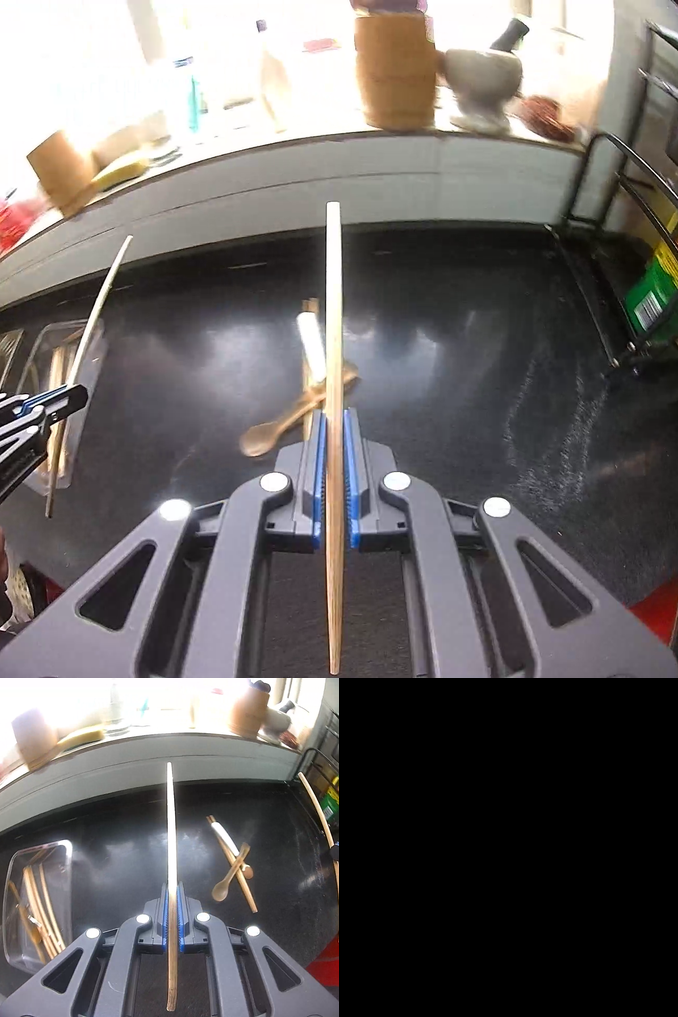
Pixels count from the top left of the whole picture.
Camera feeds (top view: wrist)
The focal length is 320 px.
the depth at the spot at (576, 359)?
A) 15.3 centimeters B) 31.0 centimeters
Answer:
B
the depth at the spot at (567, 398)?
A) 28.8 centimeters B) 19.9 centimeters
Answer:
A
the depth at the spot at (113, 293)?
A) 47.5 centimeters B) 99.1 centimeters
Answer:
A
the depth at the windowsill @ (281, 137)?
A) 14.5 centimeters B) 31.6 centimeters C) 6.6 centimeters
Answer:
B
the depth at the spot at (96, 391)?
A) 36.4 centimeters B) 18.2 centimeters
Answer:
A
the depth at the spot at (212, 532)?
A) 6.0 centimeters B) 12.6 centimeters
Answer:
A
